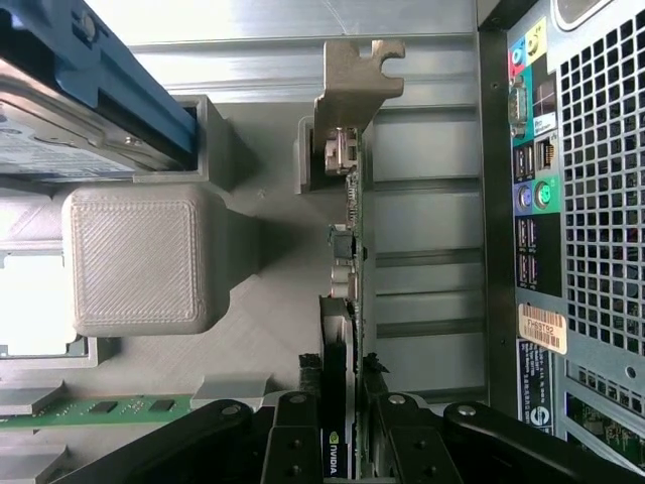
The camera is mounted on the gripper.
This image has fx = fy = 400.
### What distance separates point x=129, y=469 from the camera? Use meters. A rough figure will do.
0.07m

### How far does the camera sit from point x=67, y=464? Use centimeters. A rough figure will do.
21cm

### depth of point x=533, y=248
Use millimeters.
189mm

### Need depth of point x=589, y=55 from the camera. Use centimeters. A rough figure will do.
15cm

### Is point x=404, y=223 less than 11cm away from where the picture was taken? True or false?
false

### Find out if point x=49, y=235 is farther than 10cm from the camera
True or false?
true

